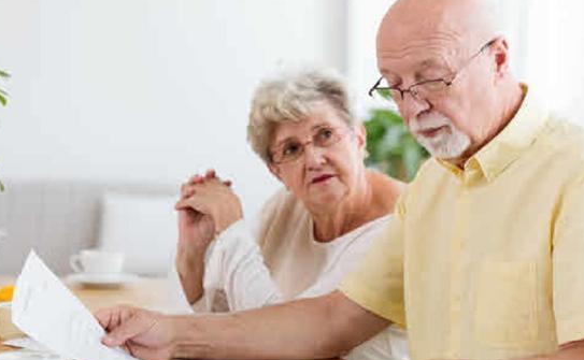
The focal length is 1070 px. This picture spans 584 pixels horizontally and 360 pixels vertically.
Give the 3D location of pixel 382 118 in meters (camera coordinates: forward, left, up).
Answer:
(4.28, -0.36, 0.25)

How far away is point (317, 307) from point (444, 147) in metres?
0.39

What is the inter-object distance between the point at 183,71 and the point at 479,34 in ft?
11.6

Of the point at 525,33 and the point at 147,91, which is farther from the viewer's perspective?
the point at 147,91

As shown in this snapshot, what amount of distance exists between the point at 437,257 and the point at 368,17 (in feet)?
11.5

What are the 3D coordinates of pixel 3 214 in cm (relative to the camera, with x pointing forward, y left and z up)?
(448, 121, -14)

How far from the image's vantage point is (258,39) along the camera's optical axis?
5.02 metres

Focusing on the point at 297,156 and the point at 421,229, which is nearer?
the point at 421,229

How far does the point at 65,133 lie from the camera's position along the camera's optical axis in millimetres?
4767

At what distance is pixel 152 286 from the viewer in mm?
2751

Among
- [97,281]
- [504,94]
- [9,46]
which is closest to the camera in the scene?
[504,94]

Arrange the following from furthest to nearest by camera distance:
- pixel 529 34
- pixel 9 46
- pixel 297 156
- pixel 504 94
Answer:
pixel 9 46 > pixel 529 34 > pixel 297 156 > pixel 504 94

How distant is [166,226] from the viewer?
4509 mm

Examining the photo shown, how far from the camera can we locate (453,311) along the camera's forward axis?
1.56 meters

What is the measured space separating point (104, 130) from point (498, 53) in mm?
3520

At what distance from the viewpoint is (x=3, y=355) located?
139 cm

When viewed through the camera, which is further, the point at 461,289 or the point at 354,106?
the point at 354,106

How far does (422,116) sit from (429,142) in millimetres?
38

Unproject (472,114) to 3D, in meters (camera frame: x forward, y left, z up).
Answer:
(1.47, -0.25, 0.09)

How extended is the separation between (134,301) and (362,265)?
0.87 metres

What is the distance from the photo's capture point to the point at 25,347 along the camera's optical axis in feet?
5.90

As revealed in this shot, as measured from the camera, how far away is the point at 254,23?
5008mm

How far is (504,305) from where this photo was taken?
1.45 meters
